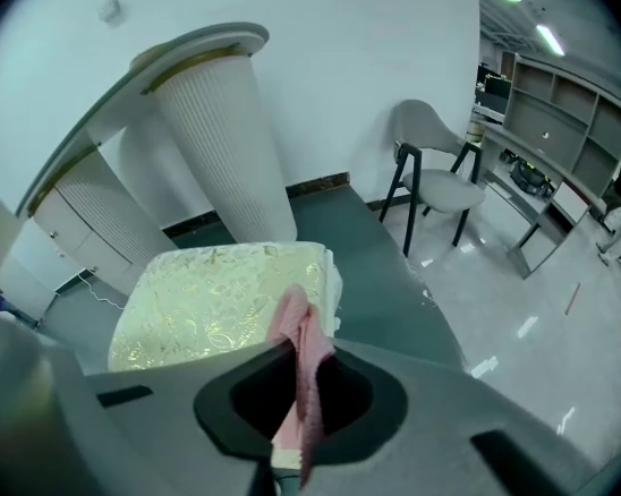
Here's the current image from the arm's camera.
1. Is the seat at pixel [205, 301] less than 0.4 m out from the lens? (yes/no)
yes
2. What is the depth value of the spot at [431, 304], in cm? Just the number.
52.7
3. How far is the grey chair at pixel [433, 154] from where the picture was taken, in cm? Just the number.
92.2
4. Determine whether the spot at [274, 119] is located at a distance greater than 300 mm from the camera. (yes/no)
yes
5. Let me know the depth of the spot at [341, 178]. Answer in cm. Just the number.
102.5
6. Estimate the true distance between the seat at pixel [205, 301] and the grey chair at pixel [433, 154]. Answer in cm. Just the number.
138.9
